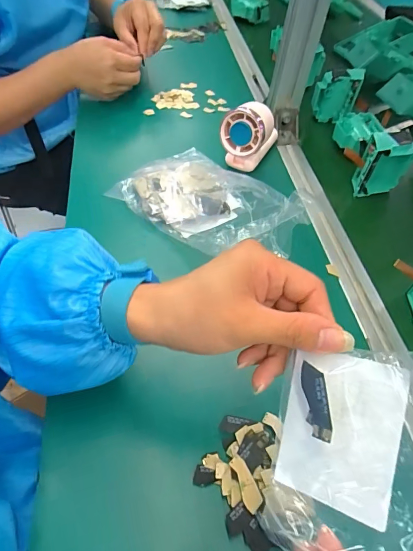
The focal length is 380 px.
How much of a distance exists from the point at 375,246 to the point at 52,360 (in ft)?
1.938

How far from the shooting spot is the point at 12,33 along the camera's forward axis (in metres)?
0.595

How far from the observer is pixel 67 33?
2.296ft

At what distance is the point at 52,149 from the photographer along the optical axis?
0.759 m

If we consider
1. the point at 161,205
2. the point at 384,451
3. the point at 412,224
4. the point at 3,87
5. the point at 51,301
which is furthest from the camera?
the point at 412,224

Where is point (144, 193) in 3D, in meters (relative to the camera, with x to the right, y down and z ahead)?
(-0.077, -0.100, 0.467)

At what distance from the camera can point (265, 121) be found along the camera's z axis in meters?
0.497

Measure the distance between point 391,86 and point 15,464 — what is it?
0.775m

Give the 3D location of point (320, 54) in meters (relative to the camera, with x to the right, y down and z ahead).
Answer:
(0.201, -0.391, 0.698)

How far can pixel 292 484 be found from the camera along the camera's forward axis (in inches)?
8.43

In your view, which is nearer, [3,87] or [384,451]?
[384,451]

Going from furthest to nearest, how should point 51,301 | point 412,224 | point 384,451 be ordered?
point 412,224
point 51,301
point 384,451

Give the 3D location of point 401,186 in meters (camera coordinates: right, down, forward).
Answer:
(0.313, -0.143, 0.632)

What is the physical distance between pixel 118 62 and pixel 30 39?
0.204m

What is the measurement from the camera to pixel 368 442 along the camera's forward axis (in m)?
0.197

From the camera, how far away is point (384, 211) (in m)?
0.657

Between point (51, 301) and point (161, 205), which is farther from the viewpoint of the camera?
point (161, 205)

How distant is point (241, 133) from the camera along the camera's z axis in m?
0.489

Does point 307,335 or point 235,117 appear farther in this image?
point 235,117

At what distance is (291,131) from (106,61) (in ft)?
0.977

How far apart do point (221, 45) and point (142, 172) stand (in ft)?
1.718

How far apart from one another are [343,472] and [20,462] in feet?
0.832

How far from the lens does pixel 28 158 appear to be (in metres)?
0.735
